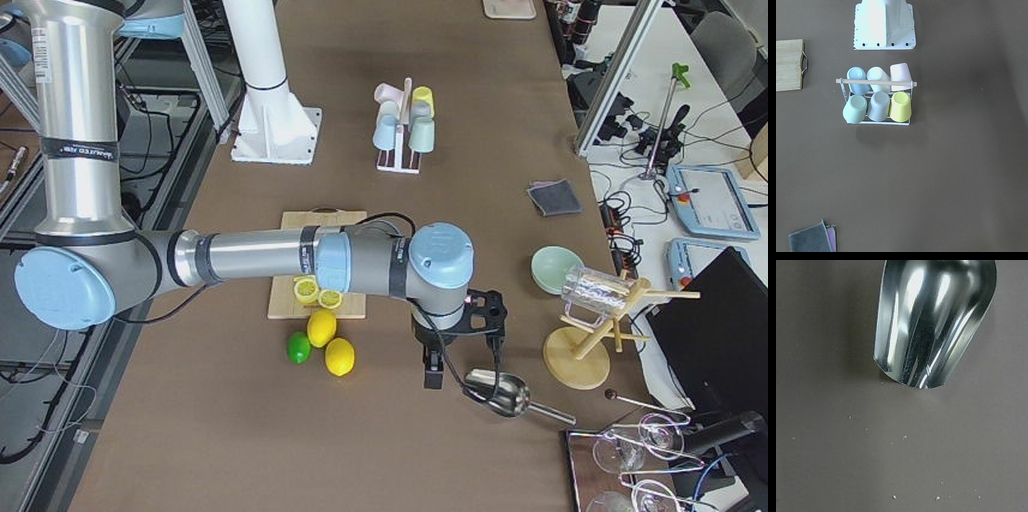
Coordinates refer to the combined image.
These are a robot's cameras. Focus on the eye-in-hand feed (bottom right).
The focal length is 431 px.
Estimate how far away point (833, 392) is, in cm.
39.8
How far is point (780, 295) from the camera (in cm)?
40.2
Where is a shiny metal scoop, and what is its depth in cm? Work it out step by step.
Pixel: (932, 312)
Edge pixels: (884, 264), (995, 279)
Size in pixels = √((995 − 884)² + (279 − 264)²) = 112 px
Real size ≈ 9.5 cm
Distance from the camera = focal length × real size ÷ size in pixels = 431 × 9.5 ÷ 112 = 36.6 cm
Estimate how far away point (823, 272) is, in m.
0.403
